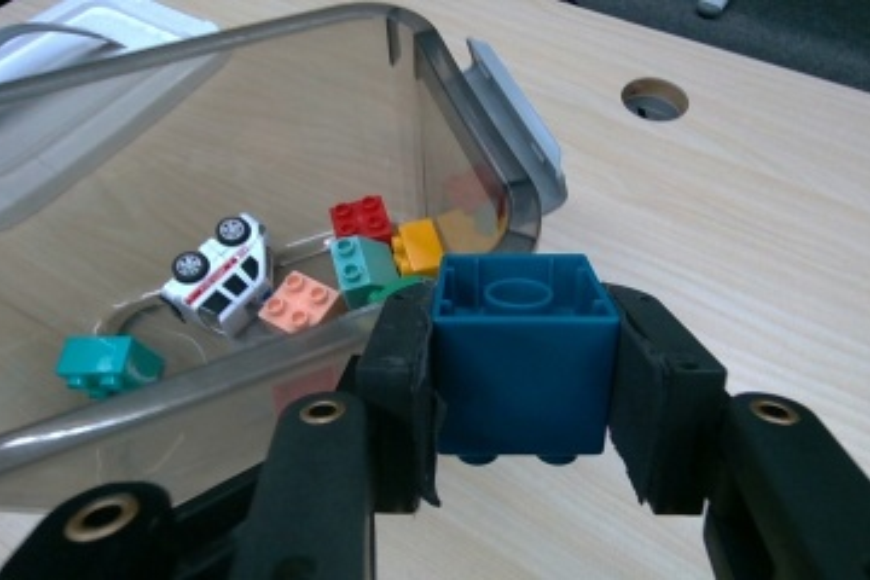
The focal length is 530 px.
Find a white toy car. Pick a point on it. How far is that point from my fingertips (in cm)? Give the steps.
Where the fingertips would meet: at (514, 320), depth ≈ 11.2 cm
White toy car: at (218, 283), depth ≈ 26.3 cm
Ahead = object depth − fingertip depth = 26.3 − 11.2 = 15.1 cm
Right of the fingertips ≈ -13.6 cm
Down from the fingertips ≈ -0.9 cm
Straight-line distance = √(ahead² + right² + down²) = √(15.1² + (-13.6)² + (-0.9)²) = 20.3 cm
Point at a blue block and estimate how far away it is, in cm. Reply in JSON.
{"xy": [525, 320], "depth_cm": 8.7}
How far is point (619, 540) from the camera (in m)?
0.238
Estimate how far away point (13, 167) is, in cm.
22.9
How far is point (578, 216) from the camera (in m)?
0.336
